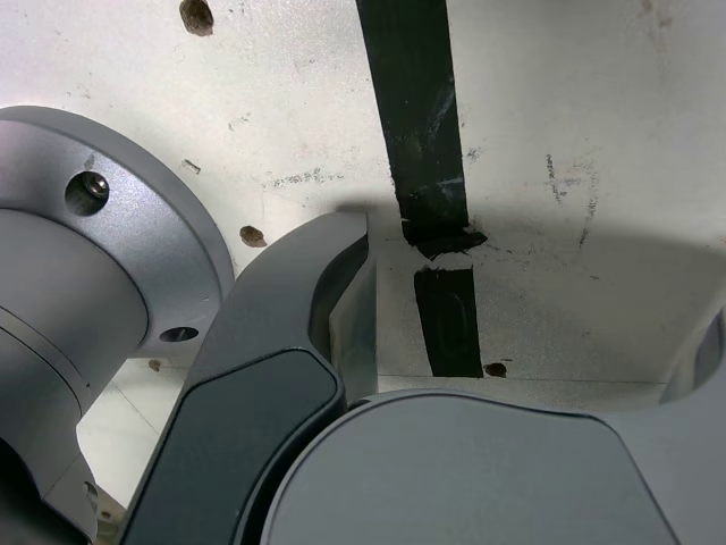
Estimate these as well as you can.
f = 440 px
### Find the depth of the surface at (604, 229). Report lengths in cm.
~11.7 centimetres

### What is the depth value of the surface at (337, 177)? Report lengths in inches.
~4.8 inches

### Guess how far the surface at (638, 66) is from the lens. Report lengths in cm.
~9.2 centimetres

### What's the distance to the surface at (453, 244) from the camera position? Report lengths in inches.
~5.1 inches

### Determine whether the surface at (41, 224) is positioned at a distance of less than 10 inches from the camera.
Yes

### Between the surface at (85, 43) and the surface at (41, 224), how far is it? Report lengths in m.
~0.056 metres

